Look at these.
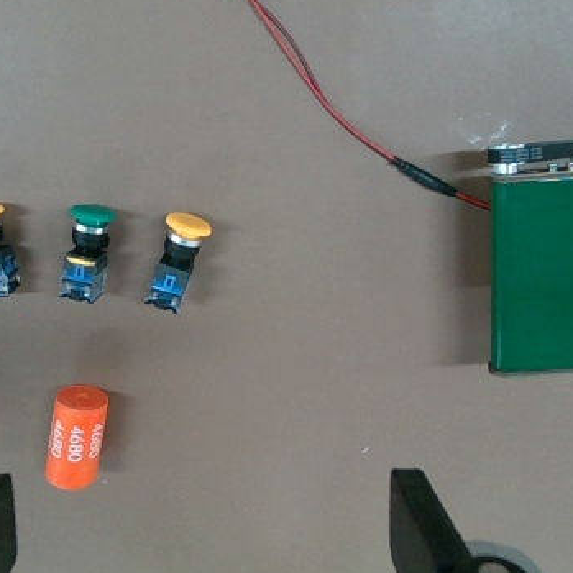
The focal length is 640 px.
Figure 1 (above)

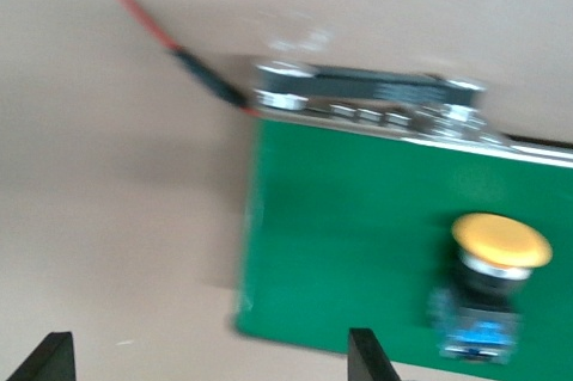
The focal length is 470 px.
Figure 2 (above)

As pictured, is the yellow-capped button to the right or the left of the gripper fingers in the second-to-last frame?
left

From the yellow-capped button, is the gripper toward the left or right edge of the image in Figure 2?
left

